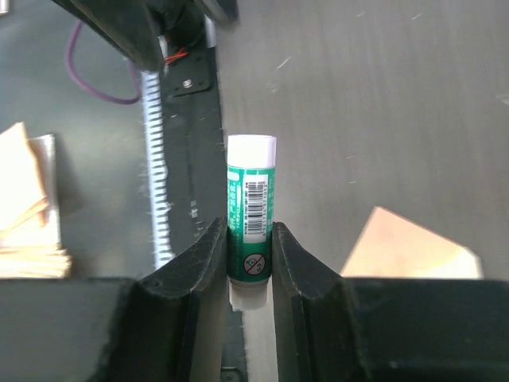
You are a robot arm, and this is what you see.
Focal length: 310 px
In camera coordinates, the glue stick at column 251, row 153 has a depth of 5 in.
